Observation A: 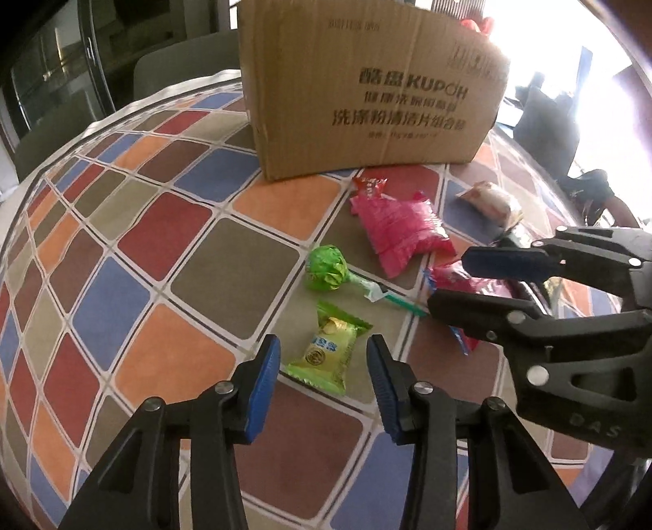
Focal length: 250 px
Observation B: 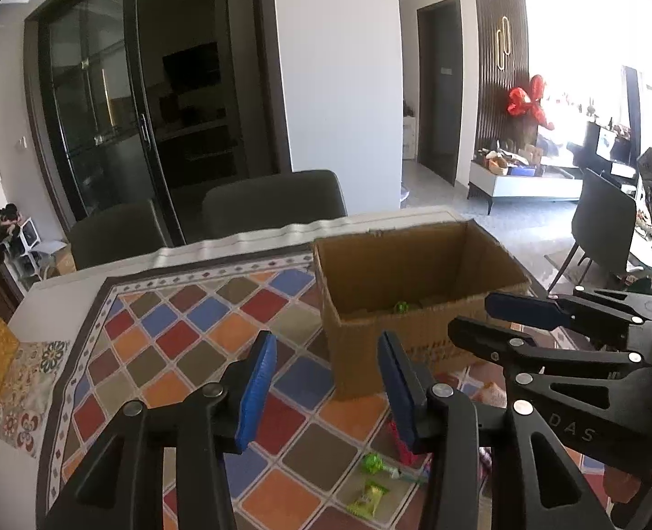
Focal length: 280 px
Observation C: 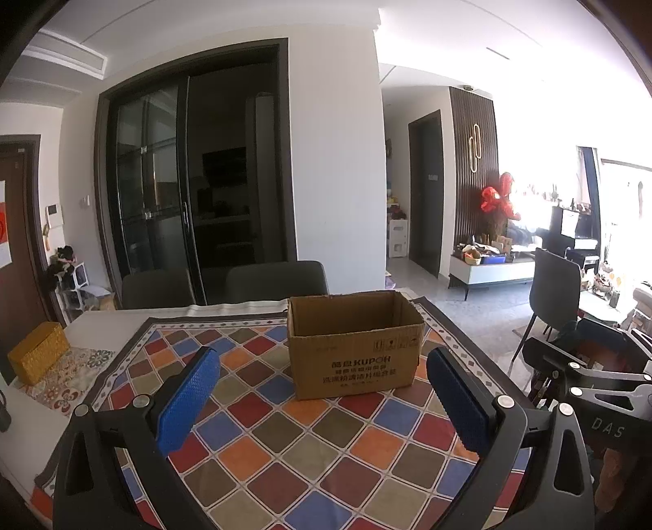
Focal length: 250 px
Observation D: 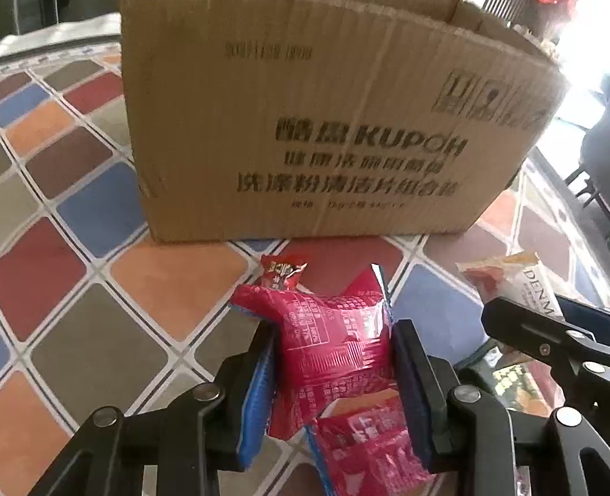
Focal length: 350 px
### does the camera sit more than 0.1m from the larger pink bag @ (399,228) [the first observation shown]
yes

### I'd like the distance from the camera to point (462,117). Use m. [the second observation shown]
From the look of it, point (462,117) is 2.227m from the camera.

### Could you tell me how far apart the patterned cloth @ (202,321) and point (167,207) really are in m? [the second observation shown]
The direct distance between the patterned cloth @ (202,321) and point (167,207) works out to 1.270m.

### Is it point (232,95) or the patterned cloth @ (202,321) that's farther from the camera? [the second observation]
Checking point (232,95) against the patterned cloth @ (202,321), the farther from the camera turns out to be point (232,95).

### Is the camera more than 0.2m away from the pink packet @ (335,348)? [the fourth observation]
no

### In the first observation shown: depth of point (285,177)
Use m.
Point (285,177) sits 0.189m from the camera.

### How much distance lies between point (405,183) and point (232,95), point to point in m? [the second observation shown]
The distance separating point (405,183) and point (232,95) is roughly 2.026m.

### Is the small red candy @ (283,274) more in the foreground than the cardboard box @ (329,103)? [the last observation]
no

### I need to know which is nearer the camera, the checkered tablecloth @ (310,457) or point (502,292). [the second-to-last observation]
Between the checkered tablecloth @ (310,457) and point (502,292), the one more in the foreground is the checkered tablecloth @ (310,457).

